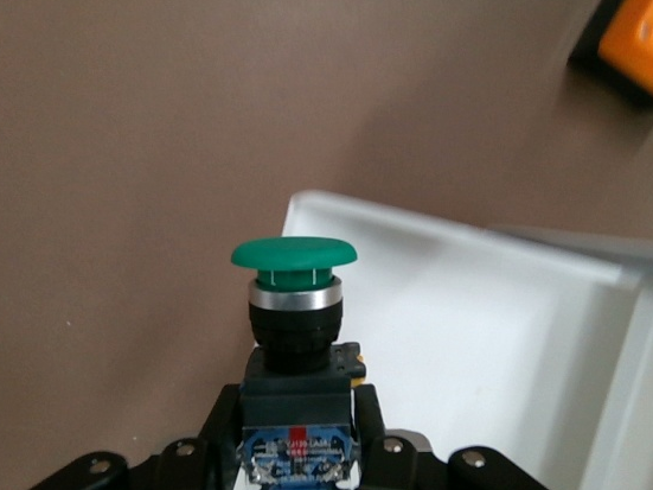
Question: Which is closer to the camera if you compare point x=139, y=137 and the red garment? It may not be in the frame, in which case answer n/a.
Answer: n/a

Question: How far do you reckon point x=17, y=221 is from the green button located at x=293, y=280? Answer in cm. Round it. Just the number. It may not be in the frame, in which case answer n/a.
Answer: 25

